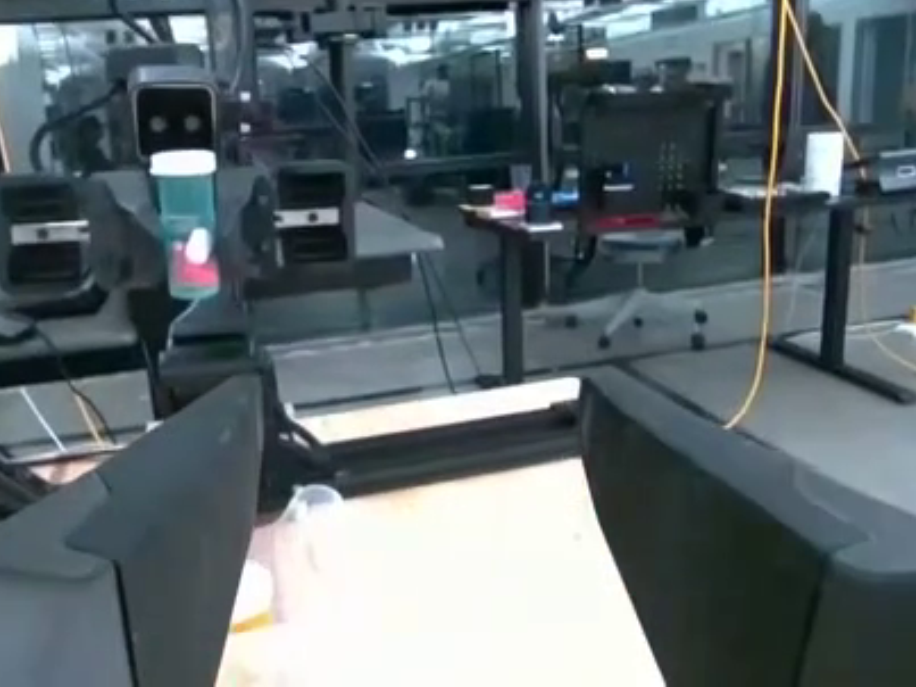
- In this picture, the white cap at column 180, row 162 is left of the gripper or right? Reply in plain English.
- Horizontally, the white cap at column 180, row 162 is offset from the gripper to the left.
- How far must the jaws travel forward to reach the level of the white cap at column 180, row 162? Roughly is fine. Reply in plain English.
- For the fingertips to be even with the white cap at column 180, row 162, the arm must advance 26 centimetres.
